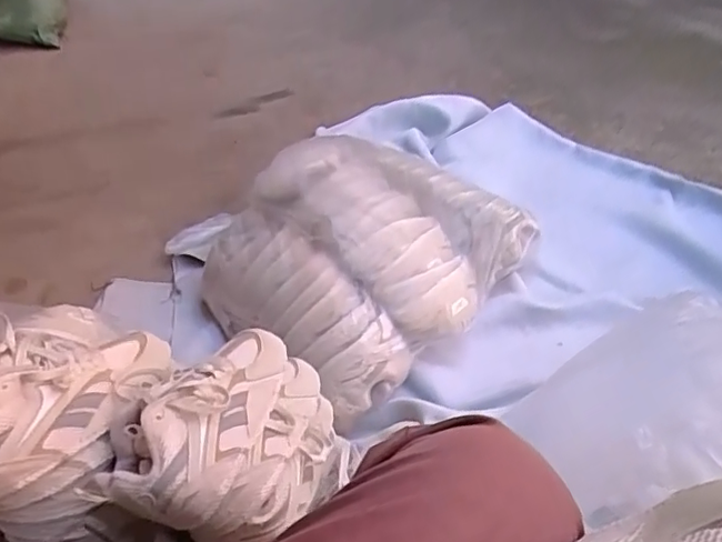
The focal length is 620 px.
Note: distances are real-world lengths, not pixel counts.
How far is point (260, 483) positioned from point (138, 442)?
0.403 ft

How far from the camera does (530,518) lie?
290 millimetres

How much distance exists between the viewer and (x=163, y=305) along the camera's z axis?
1070 millimetres

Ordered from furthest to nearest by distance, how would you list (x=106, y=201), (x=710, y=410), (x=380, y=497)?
(x=106, y=201)
(x=710, y=410)
(x=380, y=497)

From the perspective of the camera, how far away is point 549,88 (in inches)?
58.26

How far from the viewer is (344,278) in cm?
84.2

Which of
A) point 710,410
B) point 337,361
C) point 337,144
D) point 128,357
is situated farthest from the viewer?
point 337,144

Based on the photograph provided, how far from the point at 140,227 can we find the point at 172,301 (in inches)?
11.90

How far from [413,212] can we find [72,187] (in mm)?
884

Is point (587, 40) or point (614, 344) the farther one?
point (587, 40)

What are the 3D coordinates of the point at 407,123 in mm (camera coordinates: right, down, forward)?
(97, -309, 1300)

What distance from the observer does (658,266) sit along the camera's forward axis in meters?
1.05

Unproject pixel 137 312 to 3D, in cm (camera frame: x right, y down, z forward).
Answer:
(-38.8, 7.2, 107.3)

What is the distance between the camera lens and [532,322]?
3.107 ft

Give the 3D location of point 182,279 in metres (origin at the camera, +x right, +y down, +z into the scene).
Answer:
(-0.310, 0.015, 1.079)

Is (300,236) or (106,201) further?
(106,201)

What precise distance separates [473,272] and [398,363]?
180 millimetres

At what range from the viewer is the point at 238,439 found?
0.56 metres

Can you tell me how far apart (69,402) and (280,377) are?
0.642ft

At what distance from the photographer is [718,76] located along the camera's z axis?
150.9cm

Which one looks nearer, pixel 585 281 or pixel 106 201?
pixel 585 281

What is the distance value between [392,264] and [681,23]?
1278 mm

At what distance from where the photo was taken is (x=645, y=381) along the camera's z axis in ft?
1.57
